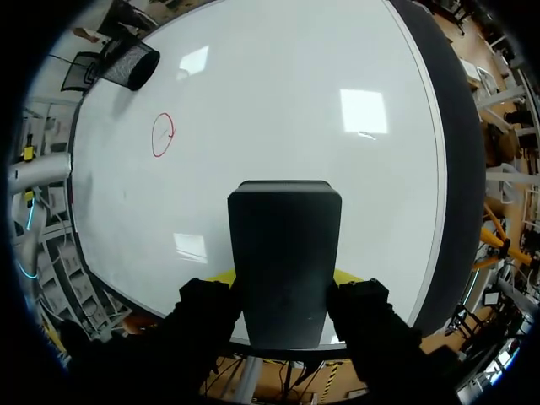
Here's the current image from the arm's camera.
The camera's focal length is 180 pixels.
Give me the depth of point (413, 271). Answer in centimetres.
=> Around 16.2 centimetres.
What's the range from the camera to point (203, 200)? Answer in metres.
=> Around 0.185 metres.
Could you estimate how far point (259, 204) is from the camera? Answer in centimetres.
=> Around 7.3 centimetres.
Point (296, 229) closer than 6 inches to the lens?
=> Yes.
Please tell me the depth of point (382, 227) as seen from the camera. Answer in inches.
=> Around 6.4 inches.
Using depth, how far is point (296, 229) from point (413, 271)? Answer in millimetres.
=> Around 193 millimetres.
